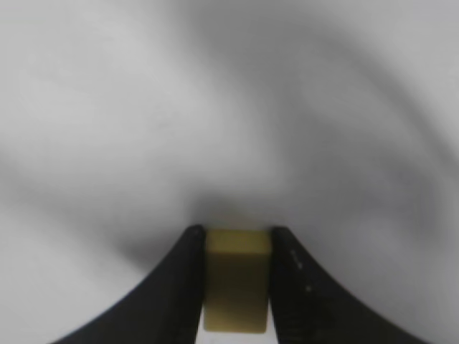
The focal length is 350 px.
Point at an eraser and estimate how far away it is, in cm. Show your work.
Location: (235, 276)
Opposite edges: (205, 279), (268, 282)
Apparent size = √((268 - 205)² + (282 - 279)²) = 63 px
True size ≈ 1.9 cm
Distance = focal length · true size / apparent size = 350 · 1.9 / 63 = 10.6 cm
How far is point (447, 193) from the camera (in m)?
0.111
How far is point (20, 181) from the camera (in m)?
0.111
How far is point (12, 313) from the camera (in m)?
0.130
